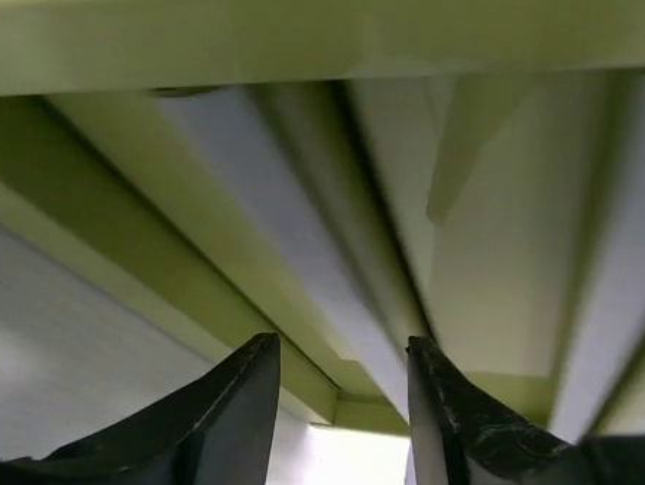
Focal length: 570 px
the spot at <514, 329> depth: 163 millimetres
the spot at <99, 410> ↔ the spot at <428, 57> distance: 142 millimetres
the spot at <86, 51> range from camera: 74 millimetres
the spot at <80, 348> depth from viewpoint: 156 millimetres
the spot at <489, 410>/the spot at <428, 57> closer to camera: the spot at <428, 57>
